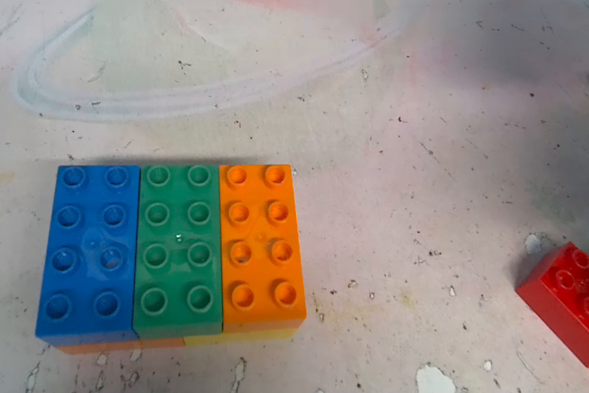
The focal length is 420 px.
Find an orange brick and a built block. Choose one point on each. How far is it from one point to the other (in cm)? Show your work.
Orange brick: pixel (258, 222), depth ~ 17.5 cm
Built block: pixel (87, 297), depth ~ 15.4 cm
Difference across the image ~ 6.5 cm
Depth difference = 17.5 - 15.4 = 2.1 cm
Total distance = sqrt(difference across the image**2 + depth difference**2) = sqrt(6.5**2 + 2.1**2) = 6.8 cm
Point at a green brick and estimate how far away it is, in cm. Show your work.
Location: (179, 279)
Edges: (177, 166), (177, 337)
Size in the image = 337 - 166 = 171 px
Actual size ~ 6.5 cm
Distance = focal length * actual size / size in the image = 420 * 6.5 / 171 = 16.0 cm
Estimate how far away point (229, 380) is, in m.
0.185
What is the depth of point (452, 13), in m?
0.306
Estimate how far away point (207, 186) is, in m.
0.177
